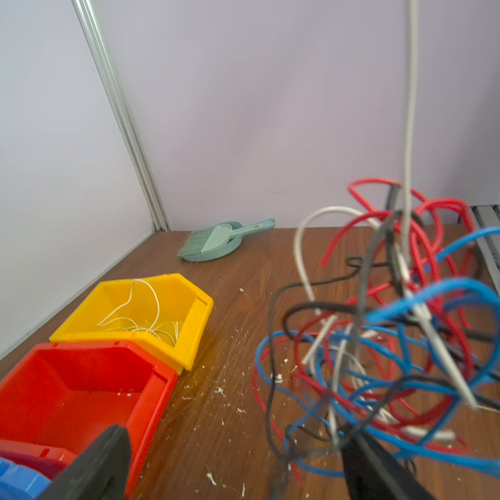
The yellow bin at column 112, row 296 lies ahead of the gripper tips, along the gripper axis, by 0.326 meters.
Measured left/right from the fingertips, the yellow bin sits 0.192 meters left.
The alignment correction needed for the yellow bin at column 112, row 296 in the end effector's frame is 0.192 meters left and 0.150 meters down.
